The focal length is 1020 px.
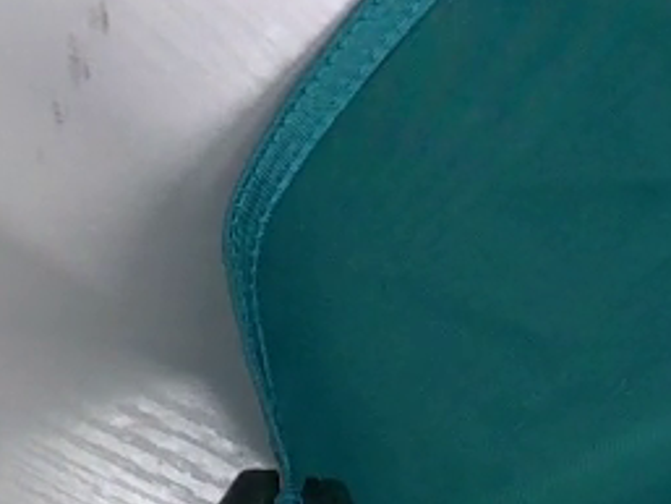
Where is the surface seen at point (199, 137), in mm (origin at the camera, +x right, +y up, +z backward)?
(-20, 17, -156)

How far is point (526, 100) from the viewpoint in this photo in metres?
0.170

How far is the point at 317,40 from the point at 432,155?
2.6cm

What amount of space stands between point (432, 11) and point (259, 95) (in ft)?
0.096

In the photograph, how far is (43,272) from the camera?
0.155 metres

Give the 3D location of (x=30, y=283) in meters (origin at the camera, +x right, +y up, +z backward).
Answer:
(-0.046, -0.005, -0.155)

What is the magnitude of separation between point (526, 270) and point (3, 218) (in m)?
0.086

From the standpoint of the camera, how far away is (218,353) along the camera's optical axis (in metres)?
0.167

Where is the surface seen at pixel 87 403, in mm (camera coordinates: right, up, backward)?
(-40, -24, -162)

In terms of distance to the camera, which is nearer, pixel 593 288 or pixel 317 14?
pixel 317 14

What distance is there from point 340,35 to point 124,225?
43 mm

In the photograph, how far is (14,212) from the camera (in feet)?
0.496

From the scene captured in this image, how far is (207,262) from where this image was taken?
0.162 metres

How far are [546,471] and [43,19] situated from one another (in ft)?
0.388

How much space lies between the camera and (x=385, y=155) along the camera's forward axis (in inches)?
6.53

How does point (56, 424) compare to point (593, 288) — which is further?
point (593, 288)

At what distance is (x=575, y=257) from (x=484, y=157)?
26 mm

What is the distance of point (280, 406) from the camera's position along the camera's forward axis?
17.2cm

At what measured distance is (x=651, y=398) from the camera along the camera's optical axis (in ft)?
0.628

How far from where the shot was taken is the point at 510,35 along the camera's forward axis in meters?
0.166
